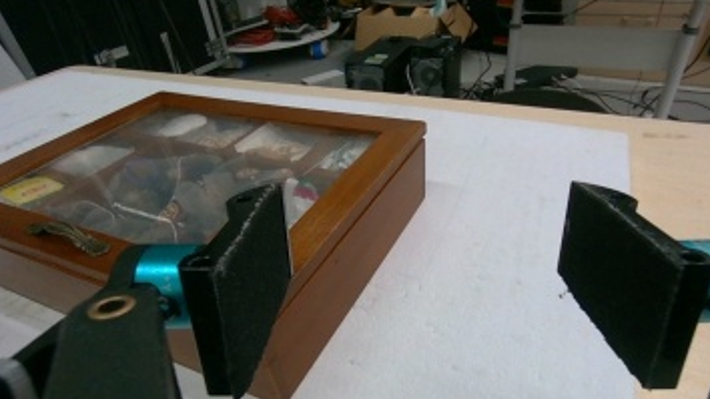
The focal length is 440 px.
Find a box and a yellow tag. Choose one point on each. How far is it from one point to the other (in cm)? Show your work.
Box: pixel (392, 19), depth ≈ 240.1 cm
Yellow tag: pixel (35, 187), depth ≈ 28.6 cm
Gap across the image ≈ 119.1 cm
Depth gap = 240.1 − 28.6 = 211.5 cm
Distance = √(gap across the image² + depth gap²) = √(119.1² + 211.5²) = 242.7 cm
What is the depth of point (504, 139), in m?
0.415
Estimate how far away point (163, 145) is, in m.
0.325
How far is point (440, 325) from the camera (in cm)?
24.6
